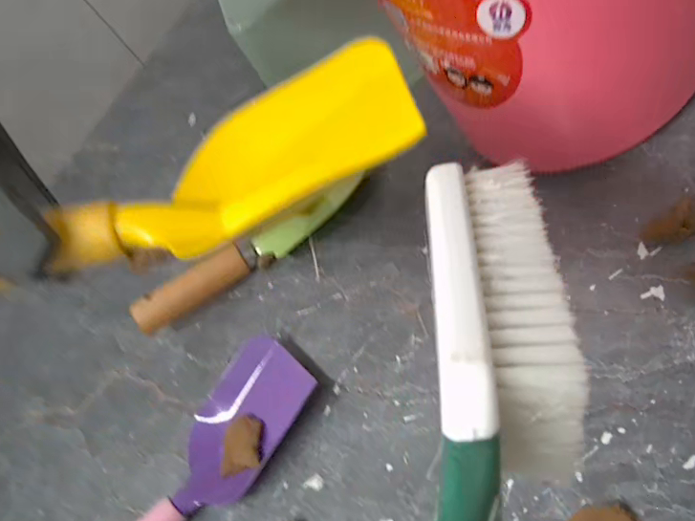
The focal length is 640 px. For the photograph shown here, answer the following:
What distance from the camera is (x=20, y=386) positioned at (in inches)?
21.51

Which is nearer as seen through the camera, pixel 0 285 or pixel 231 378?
pixel 0 285

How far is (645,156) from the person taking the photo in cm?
34.0

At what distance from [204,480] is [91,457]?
117 millimetres

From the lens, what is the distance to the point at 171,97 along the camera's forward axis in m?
0.679

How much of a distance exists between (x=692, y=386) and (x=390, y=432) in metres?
0.153

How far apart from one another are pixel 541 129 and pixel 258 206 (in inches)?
7.12

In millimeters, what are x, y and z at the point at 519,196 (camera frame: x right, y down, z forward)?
(40, -13, 147)

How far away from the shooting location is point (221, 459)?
15.11 inches

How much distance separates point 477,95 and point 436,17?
1.93 inches

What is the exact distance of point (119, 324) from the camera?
0.523 meters

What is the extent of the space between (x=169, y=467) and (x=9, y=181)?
0.246 m

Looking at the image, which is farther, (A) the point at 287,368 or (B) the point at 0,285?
(A) the point at 287,368

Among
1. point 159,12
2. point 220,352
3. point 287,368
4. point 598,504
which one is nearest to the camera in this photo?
point 598,504

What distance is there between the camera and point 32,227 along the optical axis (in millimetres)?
205

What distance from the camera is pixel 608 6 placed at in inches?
10.38

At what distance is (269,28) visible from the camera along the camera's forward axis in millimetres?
437

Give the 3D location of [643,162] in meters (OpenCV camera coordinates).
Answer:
(0.164, -0.050, 0.339)

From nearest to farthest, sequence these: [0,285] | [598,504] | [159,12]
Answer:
1. [0,285]
2. [598,504]
3. [159,12]

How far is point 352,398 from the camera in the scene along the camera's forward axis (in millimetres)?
363

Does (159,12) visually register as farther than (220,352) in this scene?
Yes

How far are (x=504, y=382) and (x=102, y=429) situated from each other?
1.361 feet

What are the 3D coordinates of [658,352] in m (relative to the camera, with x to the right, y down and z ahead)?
(0.146, 0.040, 0.280)
